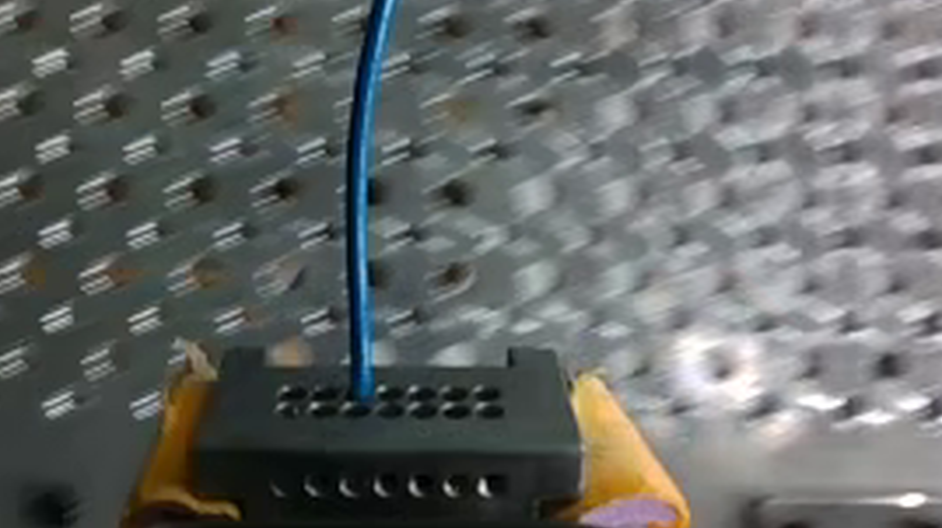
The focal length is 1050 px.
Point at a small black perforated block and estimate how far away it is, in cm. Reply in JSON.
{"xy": [456, 449], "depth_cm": 11.4}
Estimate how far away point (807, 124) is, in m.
0.245
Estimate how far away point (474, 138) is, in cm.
24.4
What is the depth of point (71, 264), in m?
0.242
